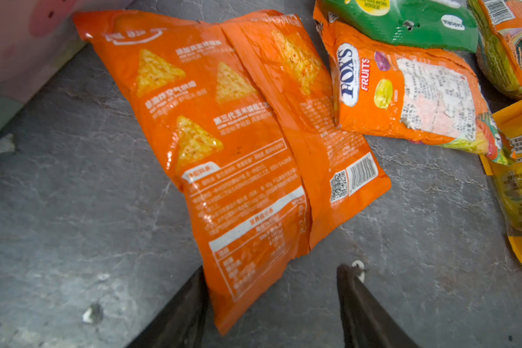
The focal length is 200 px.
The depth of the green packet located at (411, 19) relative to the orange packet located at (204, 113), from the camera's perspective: farther.
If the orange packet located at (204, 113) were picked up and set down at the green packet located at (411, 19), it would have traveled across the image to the right.
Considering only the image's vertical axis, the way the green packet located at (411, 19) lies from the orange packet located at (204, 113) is up.
